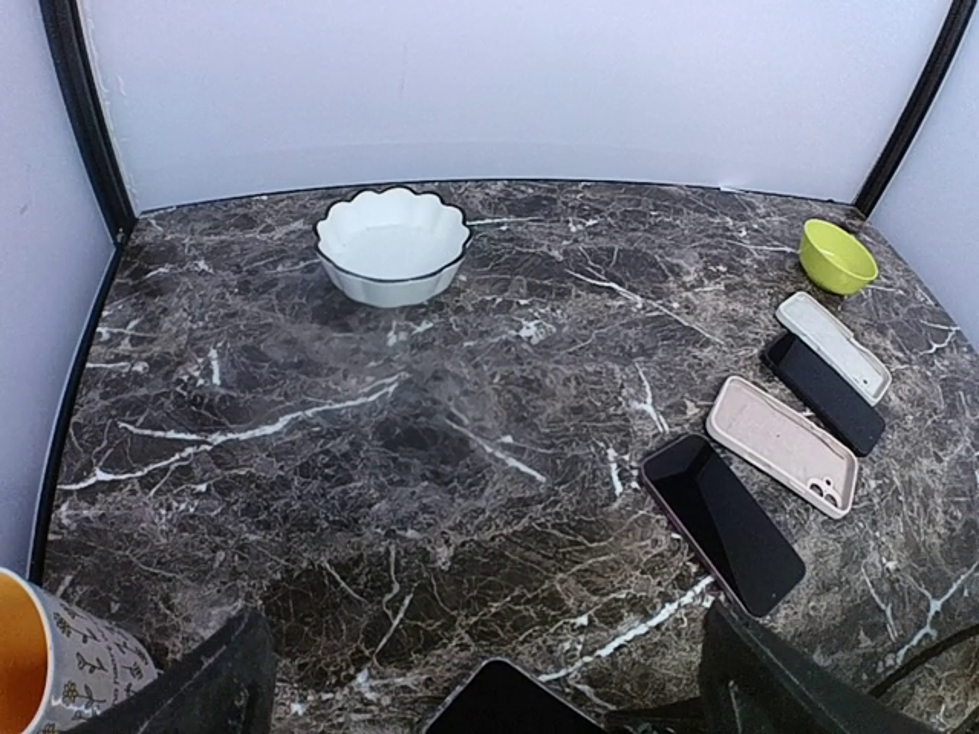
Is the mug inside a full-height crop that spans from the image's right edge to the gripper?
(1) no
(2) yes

1

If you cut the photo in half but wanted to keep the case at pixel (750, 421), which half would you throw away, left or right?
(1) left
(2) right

1

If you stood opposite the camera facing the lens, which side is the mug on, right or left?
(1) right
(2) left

1

